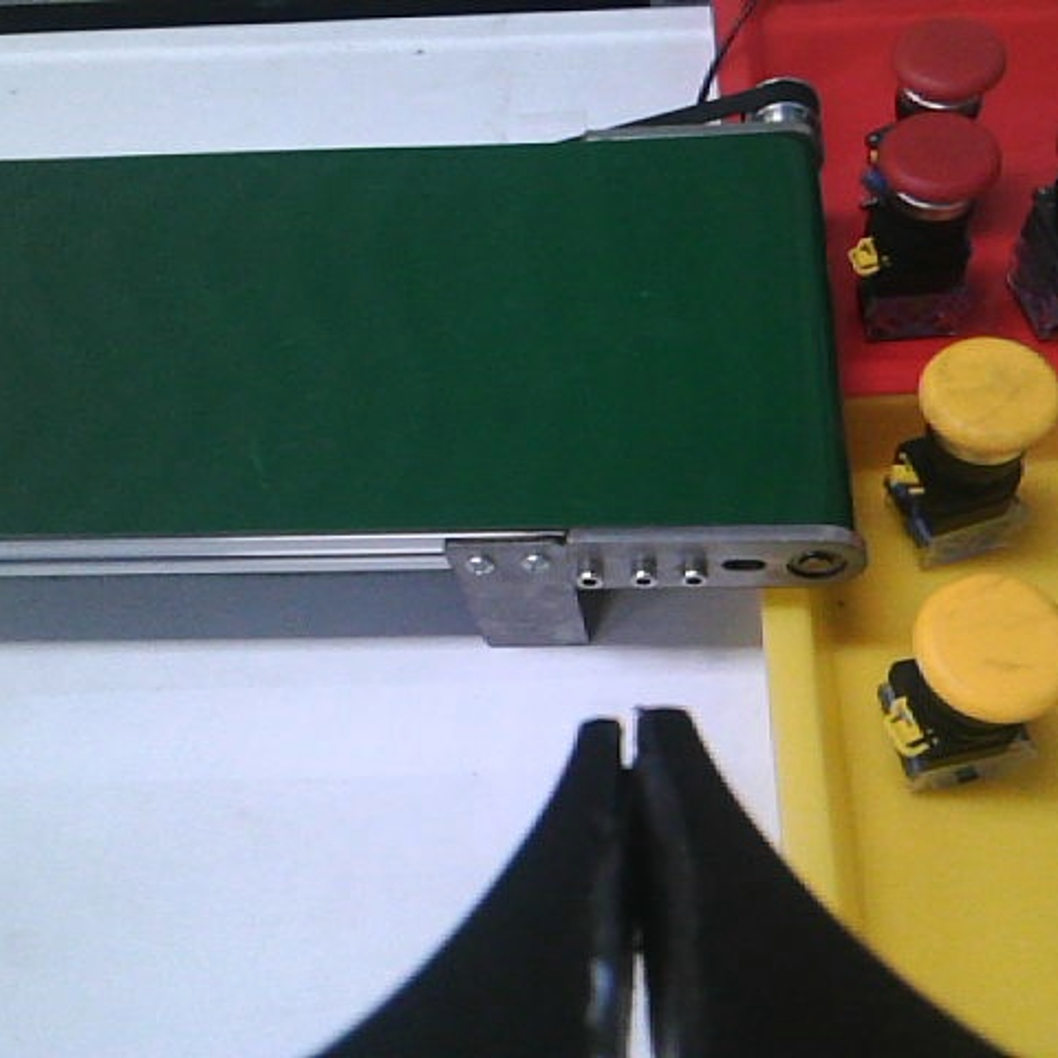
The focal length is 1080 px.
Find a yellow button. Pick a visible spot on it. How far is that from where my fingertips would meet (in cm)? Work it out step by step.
Where the fingertips would meet: at (653, 801), depth ≈ 11.7 cm
Yellow button: at (992, 640), depth ≈ 26.3 cm
Forward = object depth − fingertip depth = 26.3 − 11.7 = 14.6 cm
Right of the fingertips ≈ 8.6 cm
Down from the fingertips ≈ 0.1 cm
Total distance = √(forward² + right² + down²) = √(14.6² + 8.6² + 0.1²) = 16.9 cm
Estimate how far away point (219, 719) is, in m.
0.348
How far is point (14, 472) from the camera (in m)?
0.313
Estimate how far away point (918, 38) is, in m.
0.372
